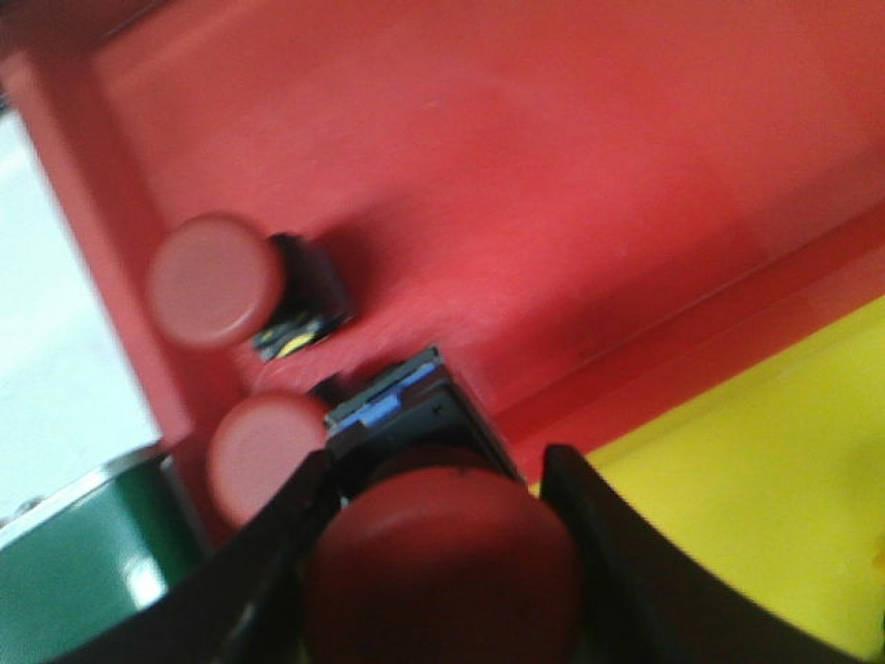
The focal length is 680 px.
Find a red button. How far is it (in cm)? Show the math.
Pixel: (216, 280)
Endpoints: (170, 338), (256, 231)
Span in pixels = √((256 − 170)² + (338 − 231)²) = 137 px
Physical span ≈ 3.9 cm
Depth = focal length × physical span / span in pixels = 680 × 3.9 / 137 = 19.4 cm
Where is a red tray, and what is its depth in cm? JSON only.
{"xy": [610, 201], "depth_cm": 25.0}
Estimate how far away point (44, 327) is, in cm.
29.0
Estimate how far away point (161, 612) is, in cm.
6.9
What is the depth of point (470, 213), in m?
0.259
